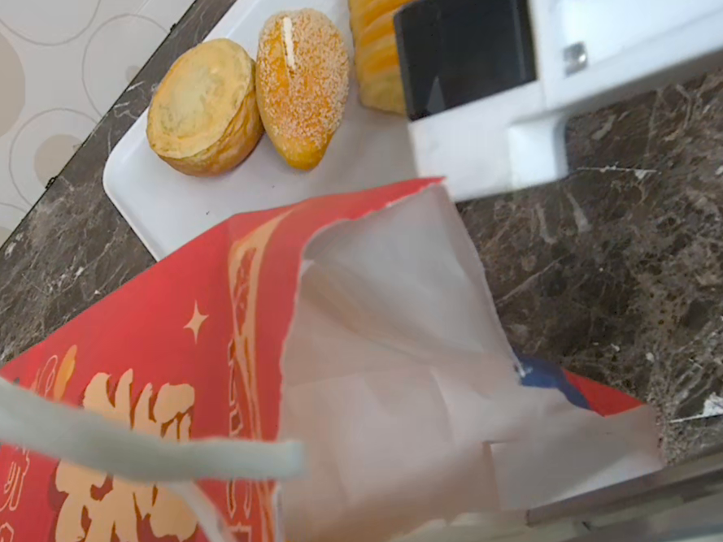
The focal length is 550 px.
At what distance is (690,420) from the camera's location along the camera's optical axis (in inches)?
9.85

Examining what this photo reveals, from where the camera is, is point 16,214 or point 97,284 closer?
point 97,284

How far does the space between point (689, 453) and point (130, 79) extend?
53.8 cm

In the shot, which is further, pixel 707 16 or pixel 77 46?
pixel 77 46

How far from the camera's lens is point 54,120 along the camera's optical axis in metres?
0.51

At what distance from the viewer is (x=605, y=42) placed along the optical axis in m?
0.11

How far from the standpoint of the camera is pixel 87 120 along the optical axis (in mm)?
529

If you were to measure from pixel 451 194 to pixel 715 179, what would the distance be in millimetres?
215

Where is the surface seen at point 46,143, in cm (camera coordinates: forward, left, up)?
(50.9, 31.3, 11.8)

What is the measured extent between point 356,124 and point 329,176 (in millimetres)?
39

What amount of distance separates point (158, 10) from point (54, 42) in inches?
4.23

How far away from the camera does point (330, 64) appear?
0.35m

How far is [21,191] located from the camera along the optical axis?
51.0 centimetres

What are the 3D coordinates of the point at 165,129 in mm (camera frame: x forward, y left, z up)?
(372, 139, 92)

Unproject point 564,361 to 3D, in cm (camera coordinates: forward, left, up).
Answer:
(27.6, -9.4, -4.1)

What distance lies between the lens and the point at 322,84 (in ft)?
1.12

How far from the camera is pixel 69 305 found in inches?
16.38

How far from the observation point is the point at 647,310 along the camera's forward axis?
0.27m

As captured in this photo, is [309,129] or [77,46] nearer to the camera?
[309,129]

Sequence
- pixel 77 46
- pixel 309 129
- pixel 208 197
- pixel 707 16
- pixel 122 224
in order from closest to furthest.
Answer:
pixel 707 16
pixel 309 129
pixel 208 197
pixel 122 224
pixel 77 46

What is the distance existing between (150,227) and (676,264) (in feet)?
1.10

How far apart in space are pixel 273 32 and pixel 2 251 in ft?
1.11

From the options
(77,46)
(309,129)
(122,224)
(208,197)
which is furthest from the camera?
(77,46)
